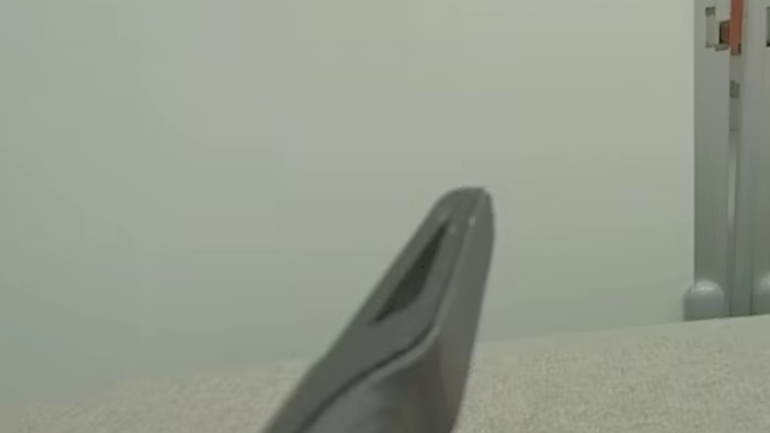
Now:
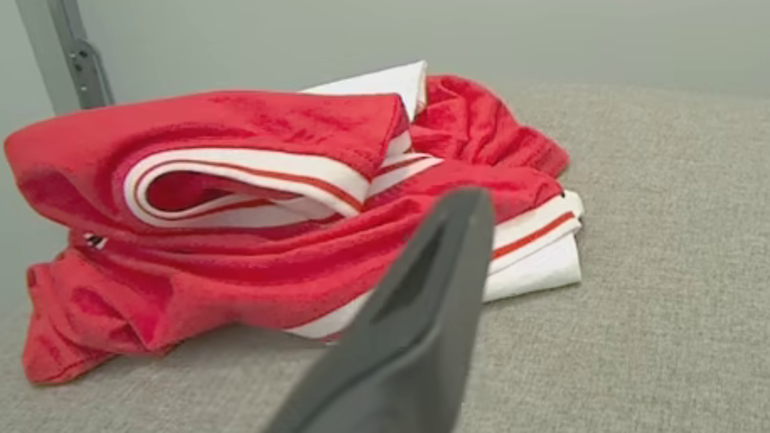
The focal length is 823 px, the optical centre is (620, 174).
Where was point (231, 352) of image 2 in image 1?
out of view
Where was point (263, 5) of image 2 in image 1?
out of view
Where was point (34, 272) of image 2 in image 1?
out of view
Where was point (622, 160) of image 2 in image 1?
out of view
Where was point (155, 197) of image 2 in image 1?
out of view
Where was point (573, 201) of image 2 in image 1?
out of view
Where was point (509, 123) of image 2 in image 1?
out of view
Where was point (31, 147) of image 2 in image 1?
out of view
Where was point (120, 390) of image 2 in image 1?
out of view
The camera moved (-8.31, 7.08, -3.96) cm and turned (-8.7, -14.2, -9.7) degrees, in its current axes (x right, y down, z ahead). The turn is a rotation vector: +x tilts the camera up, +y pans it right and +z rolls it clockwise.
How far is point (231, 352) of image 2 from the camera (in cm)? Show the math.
Match in image 1: out of view, so can't triangulate
Depth ≈ 30.0 cm
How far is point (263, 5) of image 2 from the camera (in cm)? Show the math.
Match in image 1: out of view, so can't triangulate
Depth ≈ 85.5 cm
